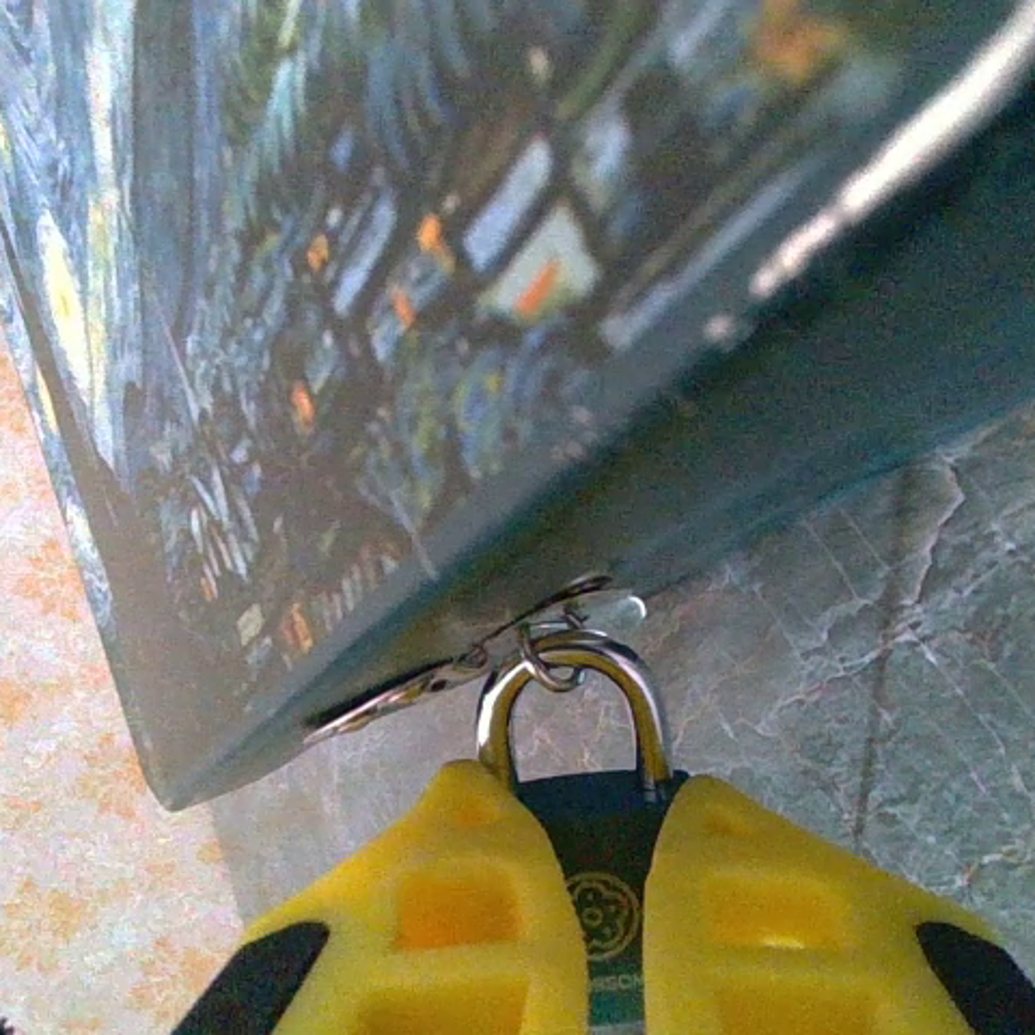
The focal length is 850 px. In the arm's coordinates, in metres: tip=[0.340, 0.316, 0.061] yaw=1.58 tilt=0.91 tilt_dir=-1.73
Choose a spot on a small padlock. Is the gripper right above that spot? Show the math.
Small padlock: at (602, 818)
Where the gripper would land: (853, 704)
Offset right in the picture ≈ 0.005 m (measured parallel to the ground, though from here the point appears left of the landing spot)
Offset up in the picture ≈ 0.007 m (measured parallel to the ground, though from here the point appears below the landing spot)
Picture right, in the arm's axes = (cos(yaw), sin(yaw)) = (cos(1.58), sin(1.58)) = (-0.009, 1.000)
Picture up, in the arm's axes = (-sin(yaw), cos(yaw)) = (-1.000, -0.009)
Move = offset right × picture right + offset up × picture up = 0.005 × (-0.009, 1.000) + 0.007 × (-1.000, -0.009) = (-0.007, 0.005) m
Goal = tip + move = (0.340, 0.316) + (-0.007, 0.005) = (0.333, 0.321) m
Length of the move = √((-0.007)² + 0.005²) = 0.009 m
Lined up (within 0.02 m)? 0.009 < 0.02, so yes
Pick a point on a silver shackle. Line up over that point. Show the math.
Silver shackle: at (574, 647)
Where the gripper would land: (853, 704)
Offset right in the picture ≈ -0.007 m
Offset up in the picture ≈ 0.020 m
Picture right, in the arm's axes = (cos(yaw), sin(yaw)) = (cos(1.58), sin(1.58)) = (-0.009, 1.000)
Picture up, in the arm's axes = (-sin(yaw), cos(yaw)) = (-1.000, -0.009)
Move = offset right × picture right + offset up × picture up = -0.007 × (-0.009, 1.000) + 0.020 × (-1.000, -0.009) = (-0.020, -0.007) m
Goal = tip + move = (0.340, 0.316) + (-0.020, -0.007) = (0.320, 0.309) m
Length of the move = √((-0.020)² + (-0.007)²) = 0.021 m
Lined up before the move (within 0.02 m)? 0.021 ≥ 0.02, so no
